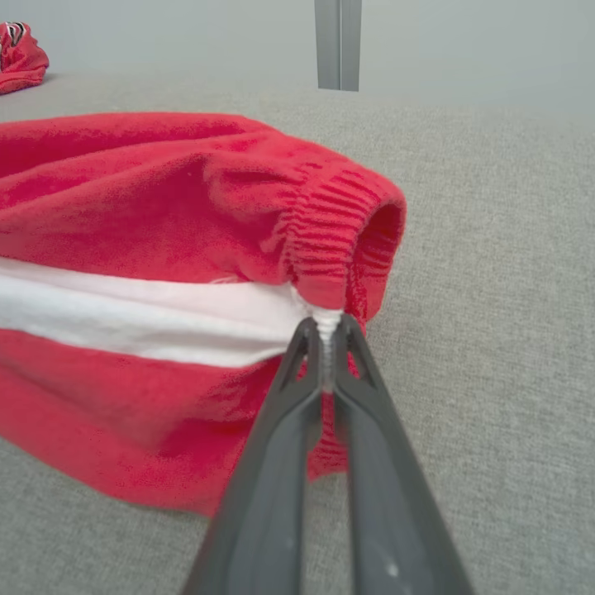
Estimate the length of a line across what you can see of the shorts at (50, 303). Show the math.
True size ≈ 14.2 cm
Edge pixels: (0, 435), (125, 113)
Size in the image = √((125 - 0)² + (435 - 113)²) = 345 px
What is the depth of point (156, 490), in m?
0.140
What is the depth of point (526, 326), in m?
0.178
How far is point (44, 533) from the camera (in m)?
0.141
